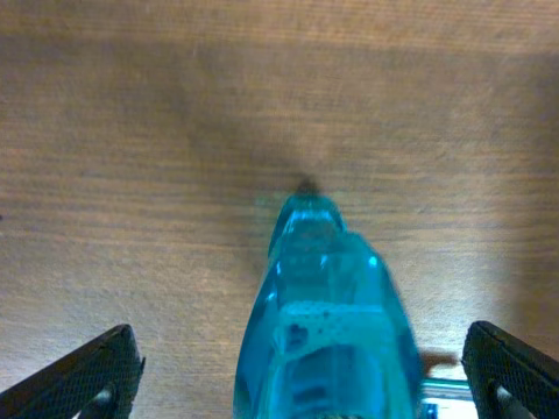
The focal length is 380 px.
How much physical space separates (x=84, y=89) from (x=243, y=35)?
8.3 cm

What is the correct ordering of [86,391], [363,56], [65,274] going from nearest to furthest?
[86,391], [363,56], [65,274]

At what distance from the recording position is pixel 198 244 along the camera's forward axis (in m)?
0.200

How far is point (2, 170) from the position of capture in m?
0.199

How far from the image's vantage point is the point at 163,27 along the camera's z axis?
0.613ft

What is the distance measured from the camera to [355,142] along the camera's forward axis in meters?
0.190

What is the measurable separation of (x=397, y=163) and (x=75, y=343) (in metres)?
0.197

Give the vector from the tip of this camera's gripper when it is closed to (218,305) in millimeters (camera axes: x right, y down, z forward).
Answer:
(-38, 17, 109)

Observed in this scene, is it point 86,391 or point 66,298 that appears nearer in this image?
point 86,391

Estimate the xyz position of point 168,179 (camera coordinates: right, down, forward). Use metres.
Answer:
(-0.056, -0.015, 0.197)

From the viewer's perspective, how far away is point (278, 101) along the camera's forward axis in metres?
0.189

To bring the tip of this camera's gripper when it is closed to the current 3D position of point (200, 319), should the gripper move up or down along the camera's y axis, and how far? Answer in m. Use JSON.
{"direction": "down", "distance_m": 0.025}

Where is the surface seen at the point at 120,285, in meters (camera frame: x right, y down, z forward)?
(-0.083, 0.040, 0.205)

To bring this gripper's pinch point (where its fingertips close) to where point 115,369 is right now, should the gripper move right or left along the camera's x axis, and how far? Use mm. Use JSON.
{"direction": "left", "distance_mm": 42}

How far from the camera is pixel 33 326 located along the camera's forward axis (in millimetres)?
210

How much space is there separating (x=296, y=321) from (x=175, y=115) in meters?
0.153

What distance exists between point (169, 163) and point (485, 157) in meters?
0.162

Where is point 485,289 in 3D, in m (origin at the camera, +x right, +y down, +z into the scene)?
(0.112, 0.043, 0.197)

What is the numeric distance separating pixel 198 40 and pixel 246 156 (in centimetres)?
6.1

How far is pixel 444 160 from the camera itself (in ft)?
0.622

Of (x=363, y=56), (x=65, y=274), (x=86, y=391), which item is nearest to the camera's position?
(x=86, y=391)

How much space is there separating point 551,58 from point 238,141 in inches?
6.47

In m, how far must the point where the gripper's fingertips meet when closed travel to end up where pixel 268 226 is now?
0.106

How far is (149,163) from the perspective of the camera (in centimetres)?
19.6

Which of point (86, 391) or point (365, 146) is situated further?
point (365, 146)

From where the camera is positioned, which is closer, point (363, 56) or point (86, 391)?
point (86, 391)

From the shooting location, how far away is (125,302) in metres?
0.206
